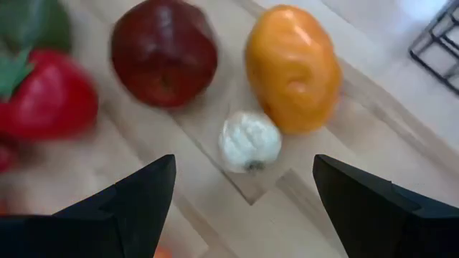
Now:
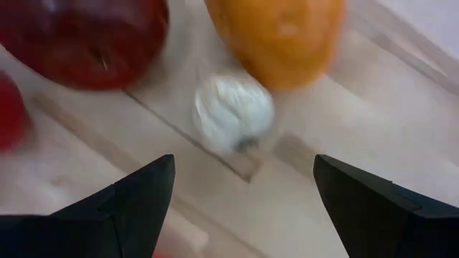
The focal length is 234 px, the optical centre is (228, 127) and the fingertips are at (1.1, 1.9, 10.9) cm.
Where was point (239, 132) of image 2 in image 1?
[251, 156]
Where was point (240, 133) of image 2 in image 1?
[252, 157]
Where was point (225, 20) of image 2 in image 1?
[256, 75]
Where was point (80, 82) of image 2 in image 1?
[146, 97]
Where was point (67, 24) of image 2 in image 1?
[154, 59]
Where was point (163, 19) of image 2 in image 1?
[213, 67]
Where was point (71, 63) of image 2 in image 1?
[147, 83]
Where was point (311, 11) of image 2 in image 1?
[315, 79]
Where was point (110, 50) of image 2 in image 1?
[174, 80]
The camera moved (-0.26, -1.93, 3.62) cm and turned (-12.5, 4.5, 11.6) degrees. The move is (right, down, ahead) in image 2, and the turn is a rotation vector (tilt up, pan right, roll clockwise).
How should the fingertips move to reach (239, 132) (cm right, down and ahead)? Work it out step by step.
In image 1: (251, 156)
Lens distortion: small
Without the rotation = (251, 156) rotated by (12.5, -4.5, -11.6) degrees = (233, 102)
Disparity in y = 102 − 132 = -30 px
Pixels from centre = 102 − 127 = -25 px
Depth = (focal length × move down − pixels from centre × move ahead) ÷ disparity = (234 × (-1.93) − (-25) × 3.62) ÷ (-30) = (-451.62 − (-90.5)) ÷ (-30) = -361.12 ÷ (-30) = 12.0 cm
Right of the camera = (x − centre x) × depth ÷ focal length = (239 − 228) × 12.0 ÷ 234 = 0.6 cm
Down from the camera = (y − centre y) × depth ÷ focal length = (132 − 127) × 12.0 ÷ 234 = 0.3 cm
From the fingertips = (right, down, depth) − fingertips = (0.6, 0.3, 12.0) − (1.1, 1.9, 10.9) = (-0.5, -1.6, 1.1) cm
Would the fingertips close on that exact spot? no
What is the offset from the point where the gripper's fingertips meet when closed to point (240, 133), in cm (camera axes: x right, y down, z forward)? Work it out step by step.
In image 1: (252, 157)
Lens distortion: small
Without the rotation = (252, 157) rotated by (12.5, -4.5, -11.6) degrees = (234, 102)
Disparity in y = 102 − 133 = -31 px
Pixels from centre = 102 − 127 = -25 px
Depth = (focal length × move down − pixels from centre × move ahead) ÷ disparity = (234 × (-1.93) − (-25) × 3.62) ÷ (-31) = (-451.62 − (-90.5)) ÷ (-31) = -361.12 ÷ (-31) = 11.6 cm
Right of the camera = (x − centre x) × depth ÷ focal length = (240 − 228) × 11.6 ÷ 234 = 0.6 cm
Down from the camera = (y − centre y) × depth ÷ focal length = (133 − 127) × 11.6 ÷ 234 = 0.3 cm
From the fingertips = (right, down, depth) − fingertips = (0.6, 0.3, 11.6) − (1.1, 1.9, 10.9) = (-0.5, -1.6, 0.7) cm
Would the fingertips close on that exact spot? maybe
